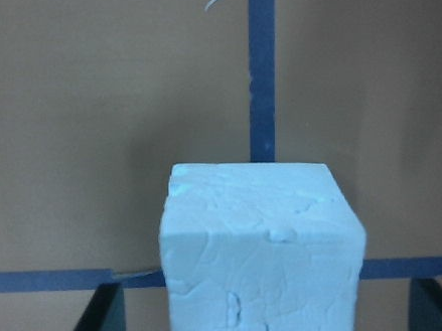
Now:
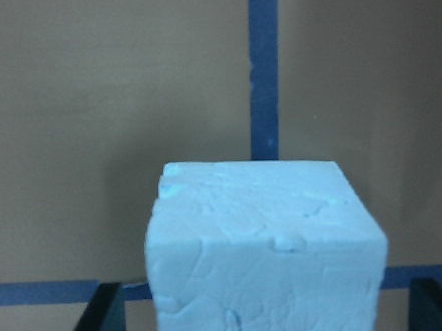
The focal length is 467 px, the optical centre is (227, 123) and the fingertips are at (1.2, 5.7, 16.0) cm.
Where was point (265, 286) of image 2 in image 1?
[261, 271]
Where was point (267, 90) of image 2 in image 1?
[265, 100]
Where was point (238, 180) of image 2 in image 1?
[238, 180]
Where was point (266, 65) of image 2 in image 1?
[264, 78]
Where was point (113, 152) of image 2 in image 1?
[127, 154]
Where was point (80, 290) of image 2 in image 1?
[95, 278]
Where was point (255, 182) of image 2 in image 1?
[253, 182]
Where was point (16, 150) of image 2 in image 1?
[40, 152]
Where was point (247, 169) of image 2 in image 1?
[246, 170]
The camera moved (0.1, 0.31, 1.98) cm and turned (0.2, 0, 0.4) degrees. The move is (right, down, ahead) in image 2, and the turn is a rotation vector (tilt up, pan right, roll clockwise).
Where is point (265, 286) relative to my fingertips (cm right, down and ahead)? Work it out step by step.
Same point in image 1: (261, 271)
Lens distortion: small
Without the rotation = (261, 271) rotated by (-0.2, 0, -0.4) degrees = (262, 273)
Parallax in y = 273 − 286 = -13 px
Pixels from centre = 273 − 123 = 150 px
Depth = (focal length × move down − pixels from centre × move ahead) ÷ parallax = (467 × 0.31 − 150 × 1.98) ÷ (-13) = (144.77 − 297) ÷ (-13) = -152.23 ÷ (-13) = 11.7 cm
Right of the camera = (x − centre x) × depth ÷ focal length = (265 − 227) × 11.7 ÷ 467 = 1.0 cm
Down from the camera = (y − centre y) × depth ÷ focal length = (286 − 123) × 11.7 ÷ 467 = 4.1 cm
From the fingertips = (right, down, depth) − fingertips = (1.0, 4.1, 11.7) − (1.2, 5.7, 16.0) = (-0.2, -1.6, -4.3) cm
Between the fingers? no
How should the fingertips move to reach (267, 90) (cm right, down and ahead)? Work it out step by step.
Same point in image 1: (265, 100)
Lens distortion: small
Without the rotation = (265, 100) rotated by (-0.2, 0, -0.4) degrees = (265, 101)
Parallax in y = 101 − 90 = 11 px
Pixels from centre = 101 − 123 = -22 px
Depth = (focal length × move down − pixels from centre × move ahead) ÷ parallax = (467 × 0.31 − (-22) × 1.98) ÷ 11 = (144.77 − (-43.56)) ÷ 11 = 188.33 ÷ 11 = 17.1 cm
Right of the camera = (x − centre x) × depth ÷ focal length = (267 − 227) × 17.1 ÷ 467 = 1.5 cm
Down from the camera = (y − centre y) × depth ÷ focal length = (90 − 123) × 17.1 ÷ 467 = -1.2 cm
From the fingertips = (right, down, depth) − fingertips = (1.5, -1.2, 17.1) − (1.2, 5.7, 16.0) = (0.3, -6.9, 1.1) cm
Between the fingers? no
